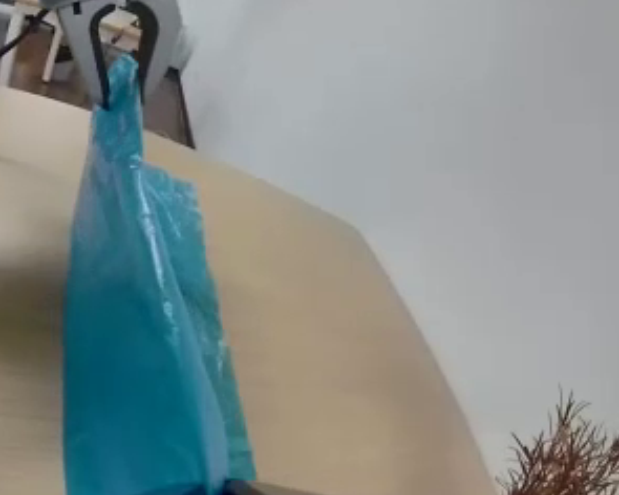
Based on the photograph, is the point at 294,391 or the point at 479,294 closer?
the point at 294,391

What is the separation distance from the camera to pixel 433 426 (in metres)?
0.447

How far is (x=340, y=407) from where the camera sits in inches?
13.19

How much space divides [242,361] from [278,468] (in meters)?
0.106

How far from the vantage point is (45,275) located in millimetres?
205

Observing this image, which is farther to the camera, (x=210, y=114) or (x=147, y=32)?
(x=210, y=114)

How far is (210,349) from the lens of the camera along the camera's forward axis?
10.56 inches

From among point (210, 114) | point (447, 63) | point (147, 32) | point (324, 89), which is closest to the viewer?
point (147, 32)

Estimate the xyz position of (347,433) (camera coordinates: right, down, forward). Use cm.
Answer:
(5.0, 19.8, 31.3)

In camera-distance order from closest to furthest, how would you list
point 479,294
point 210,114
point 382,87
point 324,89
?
point 479,294 → point 382,87 → point 324,89 → point 210,114

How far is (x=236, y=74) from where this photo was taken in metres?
2.069

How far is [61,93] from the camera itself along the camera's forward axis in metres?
1.987

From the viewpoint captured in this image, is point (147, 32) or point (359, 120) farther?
point (359, 120)

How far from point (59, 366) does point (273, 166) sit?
4.218ft

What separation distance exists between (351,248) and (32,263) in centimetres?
63.3

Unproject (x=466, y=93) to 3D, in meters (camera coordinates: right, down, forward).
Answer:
(0.401, -0.390, 0.785)

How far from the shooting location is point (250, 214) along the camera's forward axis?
53.4 cm

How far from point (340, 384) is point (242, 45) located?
8.042ft

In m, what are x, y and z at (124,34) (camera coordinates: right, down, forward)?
(-0.814, -1.096, 1.287)

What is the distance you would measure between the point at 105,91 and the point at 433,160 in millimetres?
746

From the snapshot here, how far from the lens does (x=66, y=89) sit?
207.1cm

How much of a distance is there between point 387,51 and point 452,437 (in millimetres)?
1105

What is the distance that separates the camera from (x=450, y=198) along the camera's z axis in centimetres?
74.7
